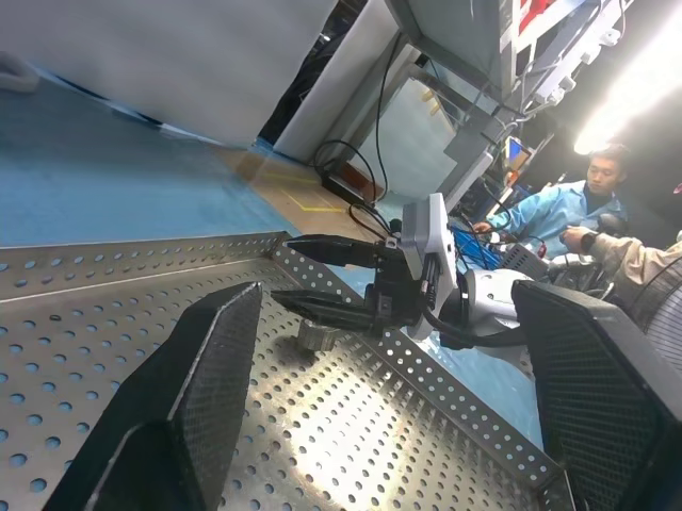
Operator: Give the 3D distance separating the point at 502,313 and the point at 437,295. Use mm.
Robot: The distance from the point at 502,313 to the point at 437,295 is 50 millimetres.
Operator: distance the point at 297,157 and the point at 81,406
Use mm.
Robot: The distance separating the point at 297,157 and the point at 81,406 is roughly 937 millimetres.
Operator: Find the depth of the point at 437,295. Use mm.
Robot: The point at 437,295 sits 277 millimetres from the camera.
